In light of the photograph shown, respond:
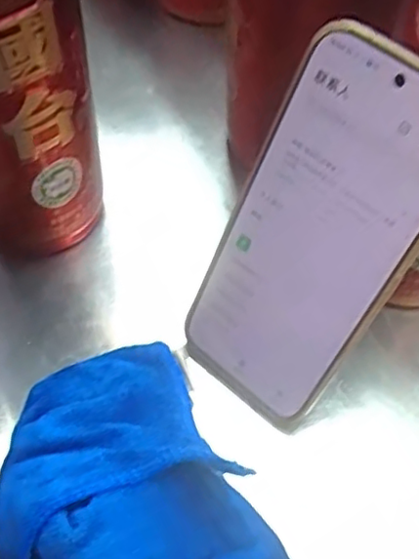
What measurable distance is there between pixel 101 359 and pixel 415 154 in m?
0.165

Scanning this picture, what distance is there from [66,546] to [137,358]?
10.6cm

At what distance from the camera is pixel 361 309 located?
259 mm

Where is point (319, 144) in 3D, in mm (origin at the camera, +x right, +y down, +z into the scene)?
(42, -50, 254)

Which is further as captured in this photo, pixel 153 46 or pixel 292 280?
pixel 153 46

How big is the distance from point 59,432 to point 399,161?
169 mm

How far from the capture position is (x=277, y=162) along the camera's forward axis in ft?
0.873

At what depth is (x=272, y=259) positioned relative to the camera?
11.08 inches

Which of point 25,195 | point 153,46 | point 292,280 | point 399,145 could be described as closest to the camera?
point 399,145

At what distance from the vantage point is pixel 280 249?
10.94 inches

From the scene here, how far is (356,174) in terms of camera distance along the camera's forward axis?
249 millimetres

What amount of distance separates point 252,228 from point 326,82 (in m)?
0.066

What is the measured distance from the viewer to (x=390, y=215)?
0.796 ft

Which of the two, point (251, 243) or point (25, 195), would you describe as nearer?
point (251, 243)

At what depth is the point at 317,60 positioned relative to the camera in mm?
245

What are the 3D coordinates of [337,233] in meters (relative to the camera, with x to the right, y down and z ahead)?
(0.050, -0.017, 0.260)

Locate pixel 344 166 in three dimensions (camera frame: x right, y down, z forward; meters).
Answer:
(0.051, -0.042, 0.251)

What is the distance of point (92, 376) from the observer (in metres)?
0.295

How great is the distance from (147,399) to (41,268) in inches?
4.38

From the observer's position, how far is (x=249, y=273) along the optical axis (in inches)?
11.41

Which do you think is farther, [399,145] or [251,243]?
[251,243]

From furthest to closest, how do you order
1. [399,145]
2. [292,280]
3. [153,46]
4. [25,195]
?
[153,46] > [25,195] > [292,280] > [399,145]
